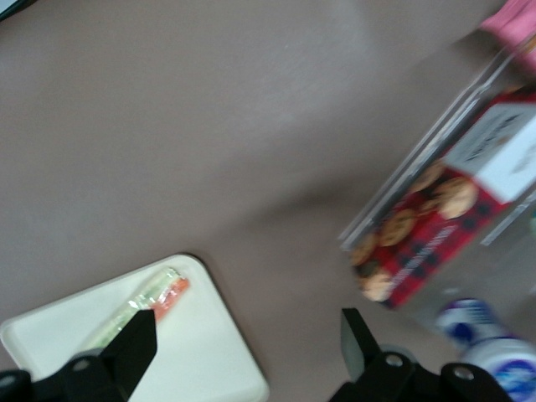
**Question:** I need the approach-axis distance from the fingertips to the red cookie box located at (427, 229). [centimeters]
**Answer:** Looks like 13.7 centimeters.

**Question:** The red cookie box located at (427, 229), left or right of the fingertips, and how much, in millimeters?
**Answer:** Close to 149 millimeters right.

